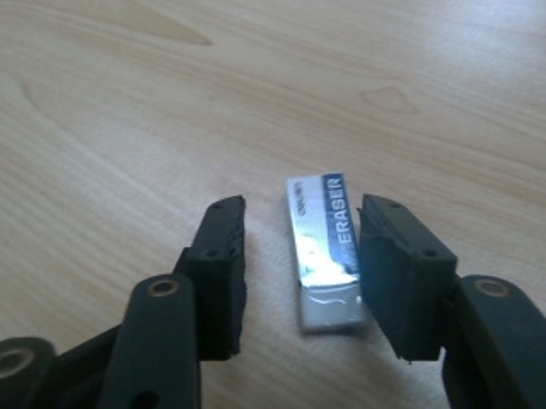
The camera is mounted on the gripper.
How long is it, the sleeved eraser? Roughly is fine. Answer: 4 centimetres
